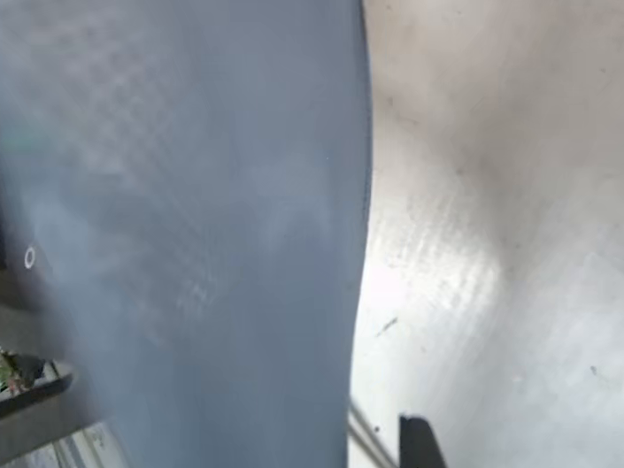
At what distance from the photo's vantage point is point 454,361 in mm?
184

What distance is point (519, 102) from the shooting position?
0.15 meters

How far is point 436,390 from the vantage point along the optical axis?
19.0 centimetres

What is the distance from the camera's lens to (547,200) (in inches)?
5.98

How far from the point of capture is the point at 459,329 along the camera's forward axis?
0.18m

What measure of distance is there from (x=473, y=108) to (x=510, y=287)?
0.155ft

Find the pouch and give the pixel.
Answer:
[190, 60]

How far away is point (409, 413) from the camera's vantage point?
0.654ft

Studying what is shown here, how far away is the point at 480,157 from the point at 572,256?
0.112 feet

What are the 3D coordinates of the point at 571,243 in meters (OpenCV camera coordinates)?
(0.067, 0.002, 0.150)

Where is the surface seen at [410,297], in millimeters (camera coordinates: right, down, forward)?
(32, 17, 191)

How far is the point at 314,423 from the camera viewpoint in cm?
11.7

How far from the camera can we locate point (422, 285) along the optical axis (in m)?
0.19
